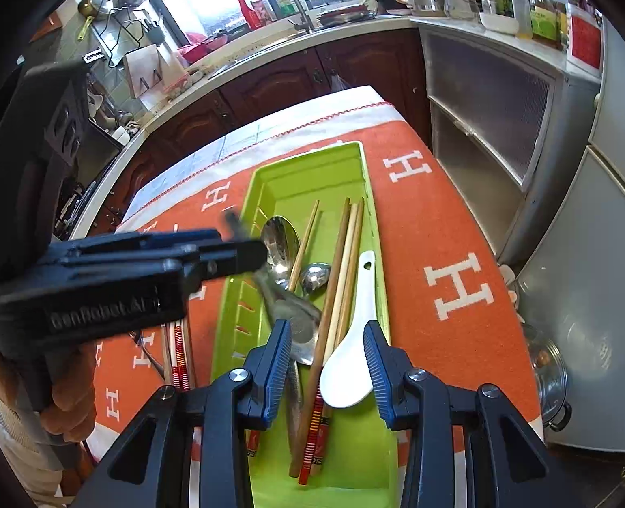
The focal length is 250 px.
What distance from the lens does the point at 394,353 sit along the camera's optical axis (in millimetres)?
90

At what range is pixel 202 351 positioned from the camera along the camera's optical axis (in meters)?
0.21

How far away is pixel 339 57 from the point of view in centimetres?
65.3

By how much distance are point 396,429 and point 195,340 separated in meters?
0.22

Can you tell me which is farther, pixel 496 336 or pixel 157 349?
pixel 157 349

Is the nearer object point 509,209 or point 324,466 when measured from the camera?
point 324,466

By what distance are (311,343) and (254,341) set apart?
51 millimetres

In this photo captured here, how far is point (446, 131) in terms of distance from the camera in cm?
74.1

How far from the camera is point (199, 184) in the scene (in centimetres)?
39.0

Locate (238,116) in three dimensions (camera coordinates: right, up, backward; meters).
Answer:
(-0.282, 0.513, -0.797)

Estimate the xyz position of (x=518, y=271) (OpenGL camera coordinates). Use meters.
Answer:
(0.638, -0.044, -0.577)

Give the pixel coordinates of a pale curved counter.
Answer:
(274, 50)

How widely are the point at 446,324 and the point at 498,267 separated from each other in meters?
0.07

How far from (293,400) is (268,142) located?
1.220 feet

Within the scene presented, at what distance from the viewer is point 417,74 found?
27.38 inches

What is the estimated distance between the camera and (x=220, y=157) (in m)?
0.43

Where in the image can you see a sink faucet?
[297,7]

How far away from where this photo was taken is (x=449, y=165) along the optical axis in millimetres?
829

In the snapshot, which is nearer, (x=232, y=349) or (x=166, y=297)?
(x=166, y=297)
